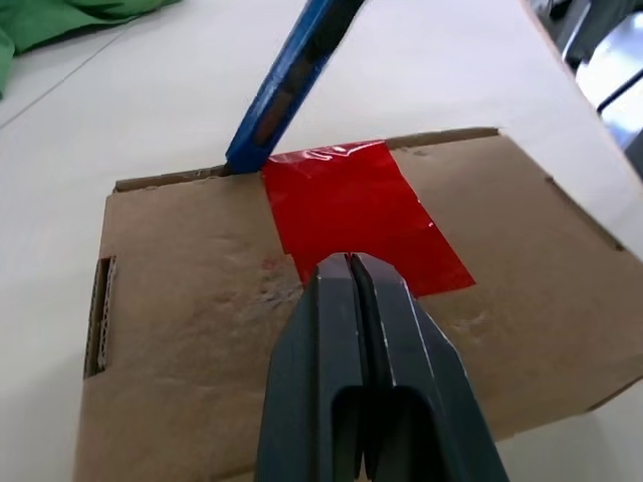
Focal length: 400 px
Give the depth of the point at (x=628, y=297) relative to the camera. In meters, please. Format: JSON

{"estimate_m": 0.110}

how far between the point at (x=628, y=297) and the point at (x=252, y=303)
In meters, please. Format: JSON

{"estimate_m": 0.105}

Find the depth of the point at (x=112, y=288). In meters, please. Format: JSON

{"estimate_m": 0.110}

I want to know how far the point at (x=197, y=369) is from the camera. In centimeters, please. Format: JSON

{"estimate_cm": 9.2}

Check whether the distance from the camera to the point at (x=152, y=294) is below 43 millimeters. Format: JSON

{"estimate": false}

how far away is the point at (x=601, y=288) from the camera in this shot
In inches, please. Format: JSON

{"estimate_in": 4.4}

